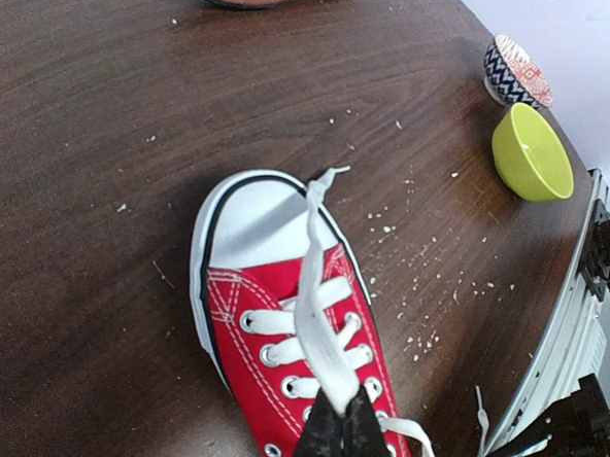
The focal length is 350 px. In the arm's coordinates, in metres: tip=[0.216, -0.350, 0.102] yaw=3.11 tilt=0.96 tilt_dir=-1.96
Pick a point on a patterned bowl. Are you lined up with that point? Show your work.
Patterned bowl: pixel (513, 78)
Going straight down, the gripper lands at: (292, 391)
Error right in the image ≈ 0.234 m
Error up in the image ≈ 0.305 m
Image right, in the arm's axes = (cos(yaw), sin(yaw)) = (cos(3.11), sin(3.11)) = (-1.000, 0.032)
Image up, in the arm's axes = (-sin(yaw), cos(yaw)) = (-0.032, -1.000)
Move = error right * image right + error up * image up = 0.234 * (-1.000, 0.032) + 0.305 * (-0.032, -1.000) = (-0.244, -0.298) m
New position = tip + move = (0.216, -0.350) + (-0.244, -0.298) = (-0.028, -0.648) m
Length of the move = sqrt((-0.244)^2 + (-0.298)^2) = 0.385 m
Lined up (within 0.02 m)? 0.385 >= 0.02, so no
